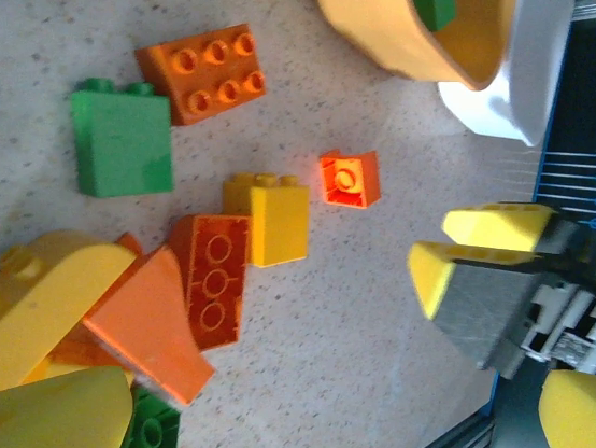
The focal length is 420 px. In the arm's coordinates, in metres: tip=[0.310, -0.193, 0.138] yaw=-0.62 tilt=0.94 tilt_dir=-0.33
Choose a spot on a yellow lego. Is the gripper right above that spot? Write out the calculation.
Yellow lego: at (50, 280)
Going straight down, the gripper lands at: (126, 293)
Error right in the picture ≈ -0.023 m
Error up in the picture ≈ 0.012 m
Picture right, in the arm's axes = (cos(yaw), sin(yaw)) = (cos(-0.62), sin(-0.62)) = (0.814, -0.581)
Picture up, in the arm's axes = (-sin(yaw), cos(yaw)) = (0.581, 0.814)
Move = error right × picture right + error up × picture up = -0.023 × (0.814, -0.581) + 0.012 × (0.581, 0.814) = (-0.012, 0.023) m
New position = tip + move = (0.310, -0.193) + (-0.012, 0.023) = (0.298, -0.170) m
Length of the move = √((-0.012)² + 0.023²) = 0.026 m
Lined up (within 0.02 m)? 0.026 ≥ 0.02, so no
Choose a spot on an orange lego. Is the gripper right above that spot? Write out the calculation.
Orange lego: at (207, 72)
Going straight down, the gripper lands at: (126, 293)
Error right in the picture ≈ 0.048 m
Error up in the picture ≈ 0.081 m
Picture right, in the arm's axes = (cos(yaw), sin(yaw)) = (cos(-0.62), sin(-0.62)) = (0.814, -0.581)
Picture up, in the arm's axes = (-sin(yaw), cos(yaw)) = (0.581, 0.814)
Move = error right × picture right + error up × picture up = 0.048 × (0.814, -0.581) + 0.081 × (0.581, 0.814) = (0.086, 0.038) m
New position = tip + move = (0.310, -0.193) + (0.086, 0.038) = (0.396, -0.155) m
Length of the move = √(0.086² + 0.038²) = 0.094 m
Lined up (within 0.02 m)? 0.094 ≥ 0.02, so no
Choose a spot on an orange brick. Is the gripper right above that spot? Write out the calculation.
Orange brick: at (210, 245)
Going straight down, the gripper lands at: (126, 293)
Error right in the picture ≈ 0.044 m
Error up in the picture ≈ 0.008 m
Picture right, in the arm's axes = (cos(yaw), sin(yaw)) = (cos(-0.62), sin(-0.62)) = (0.814, -0.581)
Picture up, in the arm's axes = (-sin(yaw), cos(yaw)) = (0.581, 0.814)
Move = error right × picture right + error up × picture up = 0.044 × (0.814, -0.581) + 0.008 × (0.581, 0.814) = (0.040, -0.019) m
New position = tip + move = (0.310, -0.193) + (0.040, -0.019) = (0.350, -0.212) m
Length of the move = √(0.040² + (-0.019)²) = 0.044 m
Lined up (within 0.02 m)? 0.044 ≥ 0.02, so no
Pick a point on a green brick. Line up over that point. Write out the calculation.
Green brick: at (121, 126)
Going straight down, the gripper lands at: (126, 293)
Error right in the picture ≈ 0.012 m
Error up in the picture ≈ 0.059 m
Picture right, in the arm's axes = (cos(yaw), sin(yaw)) = (cos(-0.62), sin(-0.62)) = (0.814, -0.581)
Picture up, in the arm's axes = (-sin(yaw), cos(yaw)) = (0.581, 0.814)
Move = error right × picture right + error up × picture up = 0.012 × (0.814, -0.581) + 0.059 × (0.581, 0.814) = (0.044, 0.041) m
New position = tip + move = (0.310, -0.193) + (0.044, 0.041) = (0.354, -0.152) m
Length of the move = √(0.044² + 0.041²) = 0.060 m
Lined up already (within 0.02 m)? 0.060 ≥ 0.02, so no
